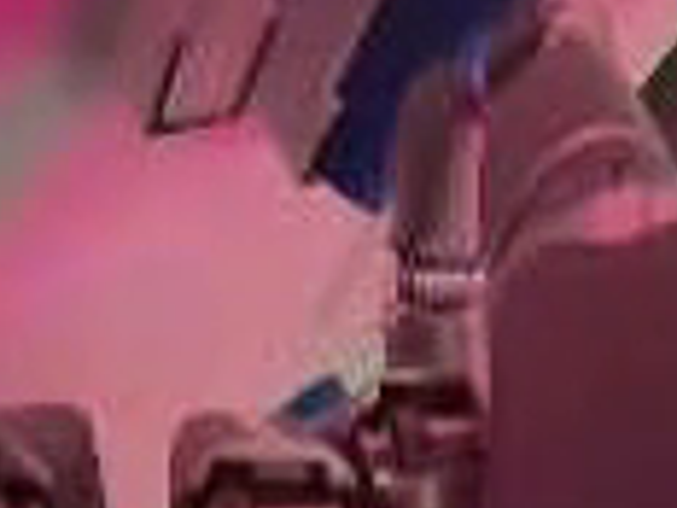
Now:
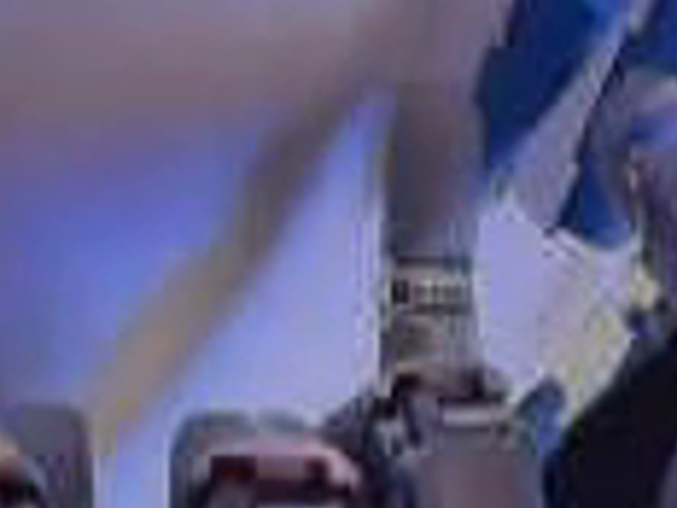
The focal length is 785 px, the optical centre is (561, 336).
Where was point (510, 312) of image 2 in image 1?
[286, 278]
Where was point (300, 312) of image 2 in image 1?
[5, 201]
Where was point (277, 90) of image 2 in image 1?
out of view
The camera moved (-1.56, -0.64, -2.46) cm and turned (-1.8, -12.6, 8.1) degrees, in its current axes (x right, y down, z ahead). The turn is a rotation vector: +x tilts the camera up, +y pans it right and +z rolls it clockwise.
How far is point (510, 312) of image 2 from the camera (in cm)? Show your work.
In image 1: (286, 278)
Lens distortion: too large to triangulate
Depth by eye ~ 25.8 cm
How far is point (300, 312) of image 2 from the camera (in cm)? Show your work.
In image 1: (5, 201)
Lens distortion: too large to triangulate
Depth by eye ~ 15.2 cm
